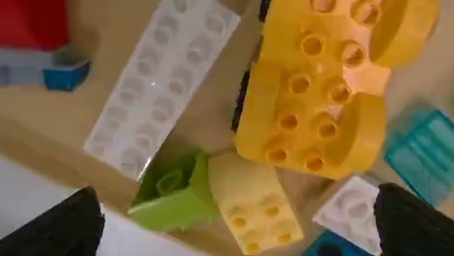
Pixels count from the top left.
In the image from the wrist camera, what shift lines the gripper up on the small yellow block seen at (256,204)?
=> 8mm to the right; 52mm down
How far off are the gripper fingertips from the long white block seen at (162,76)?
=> 78mm
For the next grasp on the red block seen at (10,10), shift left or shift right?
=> Left
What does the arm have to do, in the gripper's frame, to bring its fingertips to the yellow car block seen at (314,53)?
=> 27mm to the right; 26mm up; 47mm forward
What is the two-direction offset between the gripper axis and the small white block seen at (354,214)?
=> 58mm to the right; 64mm down
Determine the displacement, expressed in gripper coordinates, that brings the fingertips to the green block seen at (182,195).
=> 25mm to the left; 41mm down; 45mm forward
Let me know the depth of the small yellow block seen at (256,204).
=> 162mm
